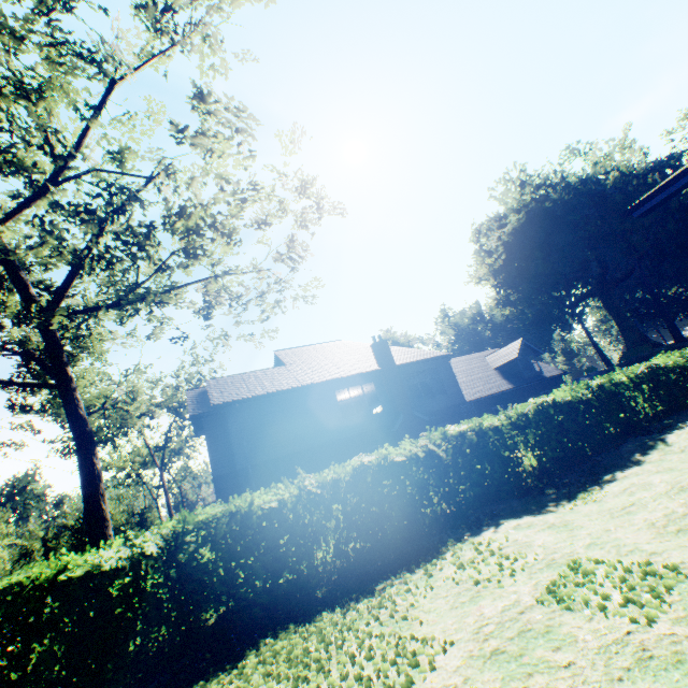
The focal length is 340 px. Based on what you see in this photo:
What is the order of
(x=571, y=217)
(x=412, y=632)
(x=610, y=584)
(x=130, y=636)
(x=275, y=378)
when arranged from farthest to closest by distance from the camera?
1. (x=571, y=217)
2. (x=275, y=378)
3. (x=130, y=636)
4. (x=412, y=632)
5. (x=610, y=584)

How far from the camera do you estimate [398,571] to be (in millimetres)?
7062

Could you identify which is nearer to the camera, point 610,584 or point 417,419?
point 610,584

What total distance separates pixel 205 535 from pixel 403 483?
5.20 m

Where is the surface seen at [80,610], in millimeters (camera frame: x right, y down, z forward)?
(-5056, 5097, 6590)

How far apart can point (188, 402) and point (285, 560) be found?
43.6 ft

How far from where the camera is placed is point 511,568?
556 centimetres

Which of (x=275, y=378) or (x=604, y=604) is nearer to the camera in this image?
(x=604, y=604)

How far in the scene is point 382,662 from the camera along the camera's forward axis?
14.0ft

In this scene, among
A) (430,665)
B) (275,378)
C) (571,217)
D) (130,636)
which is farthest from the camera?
(571,217)

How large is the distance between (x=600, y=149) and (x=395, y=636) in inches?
2422

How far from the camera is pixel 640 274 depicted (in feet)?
117

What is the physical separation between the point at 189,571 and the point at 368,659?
4681mm

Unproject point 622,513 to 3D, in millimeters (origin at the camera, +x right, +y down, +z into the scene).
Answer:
(5496, 3336, 6777)

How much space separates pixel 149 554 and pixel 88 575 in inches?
43.8

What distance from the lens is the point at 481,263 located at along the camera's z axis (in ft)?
179

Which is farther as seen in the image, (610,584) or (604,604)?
(610,584)

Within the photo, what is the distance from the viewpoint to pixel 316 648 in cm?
515

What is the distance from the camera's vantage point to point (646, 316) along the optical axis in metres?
55.0

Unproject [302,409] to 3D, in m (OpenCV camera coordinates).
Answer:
(-2.36, 3.71, 19.61)

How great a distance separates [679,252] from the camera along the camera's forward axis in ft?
148

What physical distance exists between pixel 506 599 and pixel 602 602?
1.19 m

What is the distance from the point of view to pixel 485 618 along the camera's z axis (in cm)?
454
